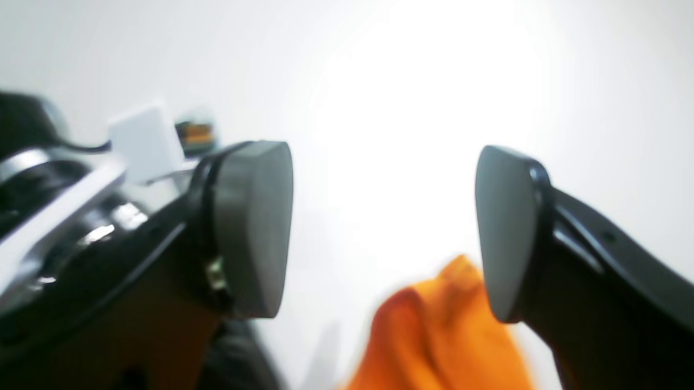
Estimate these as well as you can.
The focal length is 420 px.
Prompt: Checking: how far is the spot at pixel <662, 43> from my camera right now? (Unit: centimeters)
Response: 32 centimeters

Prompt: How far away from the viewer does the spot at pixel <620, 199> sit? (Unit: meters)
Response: 0.28 meters

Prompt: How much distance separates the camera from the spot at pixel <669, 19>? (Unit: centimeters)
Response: 33 centimeters

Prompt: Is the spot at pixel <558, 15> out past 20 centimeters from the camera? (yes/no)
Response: yes

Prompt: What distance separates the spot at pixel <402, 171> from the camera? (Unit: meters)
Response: 0.30 meters

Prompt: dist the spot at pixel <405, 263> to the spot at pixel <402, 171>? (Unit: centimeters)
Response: 7 centimeters

